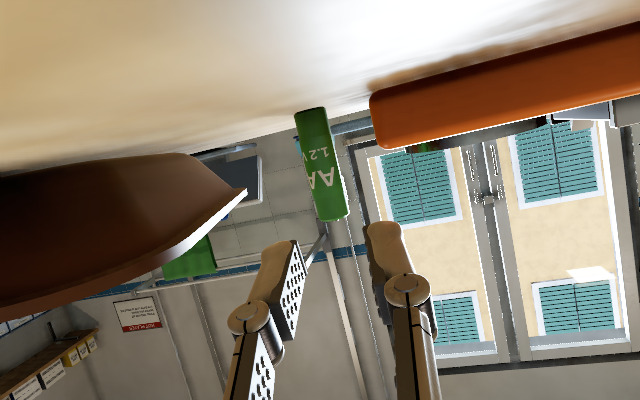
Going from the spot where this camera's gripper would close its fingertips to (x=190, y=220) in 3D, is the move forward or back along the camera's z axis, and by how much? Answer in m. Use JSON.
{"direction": "forward", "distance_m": 0.045}

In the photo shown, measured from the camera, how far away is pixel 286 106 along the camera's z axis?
128mm

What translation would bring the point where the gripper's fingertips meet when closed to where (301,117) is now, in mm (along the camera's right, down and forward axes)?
(-12, -59, 34)

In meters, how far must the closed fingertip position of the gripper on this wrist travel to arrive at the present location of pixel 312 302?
2.228

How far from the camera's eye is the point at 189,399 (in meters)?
2.619

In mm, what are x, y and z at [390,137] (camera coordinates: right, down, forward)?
(27, -24, 149)

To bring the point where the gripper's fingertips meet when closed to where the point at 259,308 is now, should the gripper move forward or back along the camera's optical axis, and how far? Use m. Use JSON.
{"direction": "back", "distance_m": 0.021}

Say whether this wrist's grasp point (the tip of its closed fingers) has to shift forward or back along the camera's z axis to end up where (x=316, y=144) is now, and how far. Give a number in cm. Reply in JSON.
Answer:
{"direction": "forward", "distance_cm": 3.5}

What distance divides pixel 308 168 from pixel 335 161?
1.2 centimetres

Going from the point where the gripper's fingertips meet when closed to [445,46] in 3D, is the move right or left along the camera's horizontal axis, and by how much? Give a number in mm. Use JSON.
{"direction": "right", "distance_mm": 22}

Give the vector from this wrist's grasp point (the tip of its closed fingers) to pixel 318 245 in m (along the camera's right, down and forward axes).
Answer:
(-0.012, 0.203, 1.802)

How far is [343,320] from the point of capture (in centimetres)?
222.1

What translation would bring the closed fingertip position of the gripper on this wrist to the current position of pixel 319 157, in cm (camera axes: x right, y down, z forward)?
(-0.5, -4.3, 3.6)

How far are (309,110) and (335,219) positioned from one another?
0.157ft

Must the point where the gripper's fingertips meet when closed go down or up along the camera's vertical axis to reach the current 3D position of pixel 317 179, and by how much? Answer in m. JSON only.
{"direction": "up", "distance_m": 0.034}

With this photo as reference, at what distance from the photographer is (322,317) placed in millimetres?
2285

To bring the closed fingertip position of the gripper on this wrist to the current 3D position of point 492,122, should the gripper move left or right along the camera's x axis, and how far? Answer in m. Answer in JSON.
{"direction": "right", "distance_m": 0.059}

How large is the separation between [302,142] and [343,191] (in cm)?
2.8

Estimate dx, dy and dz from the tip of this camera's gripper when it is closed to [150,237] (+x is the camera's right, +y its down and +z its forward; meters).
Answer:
(-0.064, -0.012, 0.008)

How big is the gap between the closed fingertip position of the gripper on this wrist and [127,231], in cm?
7.1
